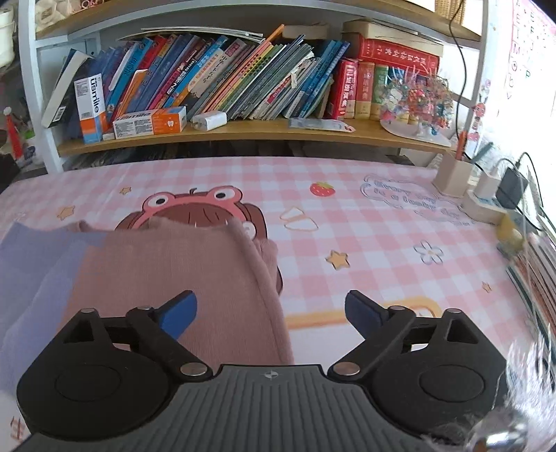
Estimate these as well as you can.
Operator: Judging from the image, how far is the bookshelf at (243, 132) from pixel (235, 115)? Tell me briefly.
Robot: As the crow flies, the bookshelf at (243, 132) to pixel (235, 115) is 6.3 centimetres.
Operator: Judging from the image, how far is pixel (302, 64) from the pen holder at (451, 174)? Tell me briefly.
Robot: As the crow flies, pixel (302, 64) to the pen holder at (451, 174) is 33.8 centimetres.
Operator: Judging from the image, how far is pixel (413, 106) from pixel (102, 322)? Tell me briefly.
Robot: As the crow flies, pixel (413, 106) to pixel (102, 322) is 57.4 centimetres.
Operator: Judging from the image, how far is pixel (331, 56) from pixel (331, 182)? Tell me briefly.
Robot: As the crow flies, pixel (331, 56) to pixel (331, 182) is 26.8 centimetres.
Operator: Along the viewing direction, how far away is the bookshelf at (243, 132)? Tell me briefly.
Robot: The camera sees the bookshelf at (243, 132) at a depth of 44.1 centimetres.
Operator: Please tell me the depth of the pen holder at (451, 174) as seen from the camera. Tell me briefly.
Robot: From where the picture was taken, the pen holder at (451, 174) is about 35.8 centimetres away.
